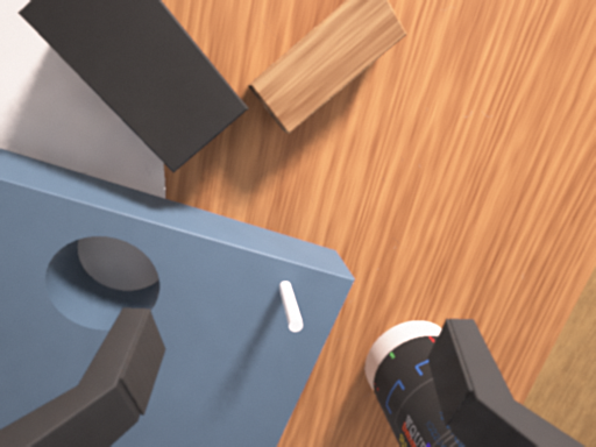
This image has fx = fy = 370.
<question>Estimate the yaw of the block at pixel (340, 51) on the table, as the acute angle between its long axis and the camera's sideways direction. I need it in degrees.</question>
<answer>38 degrees</answer>
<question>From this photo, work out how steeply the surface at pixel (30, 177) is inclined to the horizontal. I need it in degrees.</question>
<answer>90 degrees</answer>
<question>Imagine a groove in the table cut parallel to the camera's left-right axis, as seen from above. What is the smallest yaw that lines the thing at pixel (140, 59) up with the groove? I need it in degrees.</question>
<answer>52 degrees</answer>
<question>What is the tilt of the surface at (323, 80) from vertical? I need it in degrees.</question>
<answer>90 degrees</answer>
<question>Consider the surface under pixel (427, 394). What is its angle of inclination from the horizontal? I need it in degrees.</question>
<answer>90 degrees</answer>
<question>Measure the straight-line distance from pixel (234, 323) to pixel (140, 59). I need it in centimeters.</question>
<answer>12 cm</answer>
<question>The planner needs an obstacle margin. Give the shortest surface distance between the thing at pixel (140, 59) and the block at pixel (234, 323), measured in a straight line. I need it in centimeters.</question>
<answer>2 cm</answer>
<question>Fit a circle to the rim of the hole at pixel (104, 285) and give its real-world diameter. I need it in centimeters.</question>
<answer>5 cm</answer>
